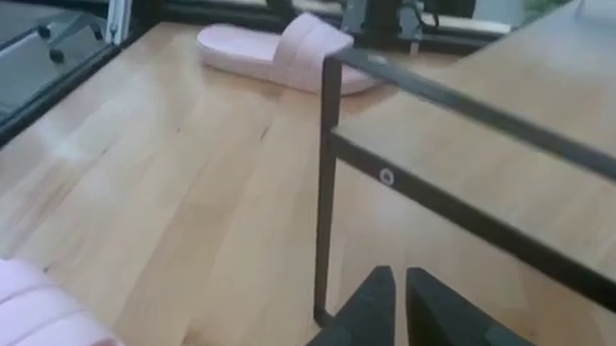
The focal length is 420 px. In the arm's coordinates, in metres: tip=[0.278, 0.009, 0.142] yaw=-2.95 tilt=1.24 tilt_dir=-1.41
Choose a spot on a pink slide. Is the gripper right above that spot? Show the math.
Pink slide: at (28, 339)
Spot straight below the gripper: below the picture
Offset right in the picture ≈ -0.158 m
Offset up in the picture ≈ 0.045 m
Picture right, in the arm's axes = (cos(yaw), sin(yaw)) = (cos(-2.95), sin(-2.95)) = (-0.982, -0.190)
Picture up, in the arm's axes = (-sin(yaw), cos(yaw)) = (0.190, -0.982)
Move = offset right × picture right + offset up × picture up = -0.158 × (-0.982, -0.190) + 0.045 × (0.190, -0.982) = (0.164, -0.014) m
Goal = tip + move = (0.278, 0.009) + (0.164, -0.014) = (0.442, -0.005) m
Length of the move = √(0.164² + (-0.014)²) = 0.165 m
Lined up (within 0.02 m)? 0.165 ≥ 0.02, so no
